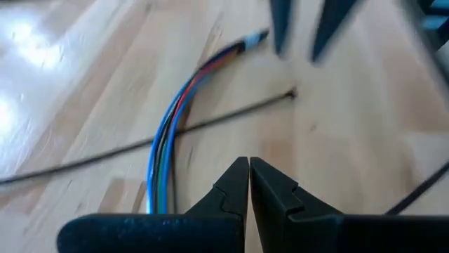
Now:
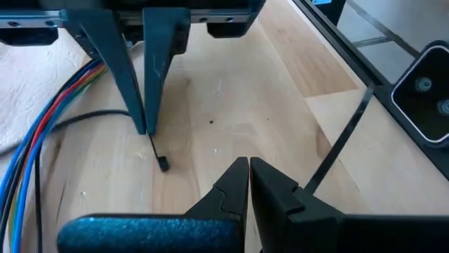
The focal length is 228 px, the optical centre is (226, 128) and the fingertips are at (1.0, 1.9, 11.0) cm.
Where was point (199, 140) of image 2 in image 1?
[300, 142]
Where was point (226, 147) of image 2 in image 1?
[322, 156]
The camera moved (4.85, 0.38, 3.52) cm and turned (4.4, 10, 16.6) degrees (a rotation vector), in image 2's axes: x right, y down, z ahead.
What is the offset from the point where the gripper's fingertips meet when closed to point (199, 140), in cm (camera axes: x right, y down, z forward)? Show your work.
Match in image 1: (300, 142)
Lens distortion: small
With the camera's turn undone = (300, 142) rotated by (-4.4, -10, -16.6) degrees = (262, 143)
Shift in x = 262 - 199 = 63 px
Pixels from centre = 262 - 226 = 36 px
Depth = (focal length * move right - pixels from centre * move ahead) / shift = (228 * 4.85 - 36 * 3.52) / 63 = (1105.8 - 126.72) / 63 = 979.08 / 63 = 15.5 cm
Right of the camera = (x - centre x) * depth / focal length = (199 - 226) * 15.5 / 228 = -1.8 cm
Down from the camera = (y - centre y) * depth / focal length = (140 - 128) * 15.5 / 228 = 0.8 cm
Offset = (right, down, depth) - fingertips = (-1.8, 0.8, 15.5) - (1.0, 1.9, 11.0) = (-2.8, -1.1, 4.5) cm
Would the fingertips close on that exact spot? no
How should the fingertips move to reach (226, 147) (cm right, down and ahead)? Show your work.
Match in image 1: (322, 156)
Lens distortion: small
With the camera's turn undone = (322, 156) rotated by (-4.4, -10, -16.6) degrees = (285, 150)
Shift in x = 285 - 226 = 59 px
Pixels from centre = 285 - 226 = 59 px
Depth = (focal length * move right - pixels from centre * move ahead) / shift = (228 * 4.85 - 59 * 3.52) / 59 = (1105.8 - 207.68) / 59 = 898.12 / 59 = 15.2 cm
Right of the camera = (x - centre x) * depth / focal length = (226 - 226) * 15.2 / 228 = 0.0 cm
Down from the camera = (y - centre y) * depth / focal length = (147 - 128) * 15.2 / 228 = 1.3 cm
Offset = (right, down, depth) - fingertips = (0.0, 1.3, 15.2) - (1.0, 1.9, 11.0) = (-1.0, -0.6, 4.2) cm
Would the fingertips close on that exact spot? no
